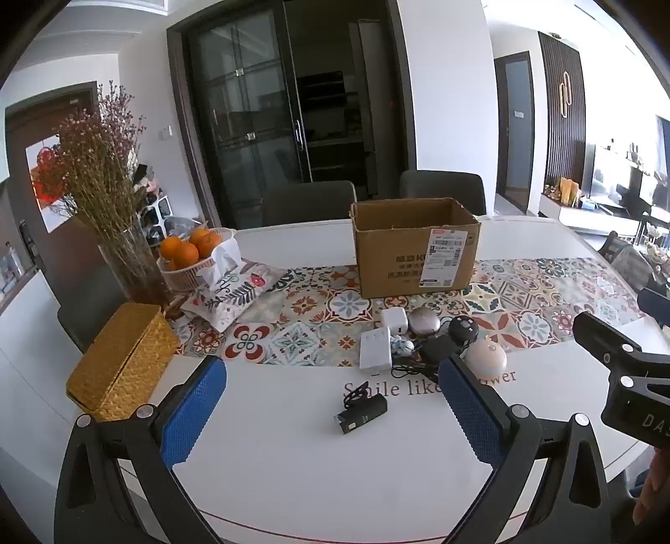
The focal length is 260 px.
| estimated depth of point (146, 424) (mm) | 58 |
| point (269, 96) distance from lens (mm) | 1331 |
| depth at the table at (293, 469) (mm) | 266 |
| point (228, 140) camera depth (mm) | 1520 |
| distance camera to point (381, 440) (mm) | 285 |
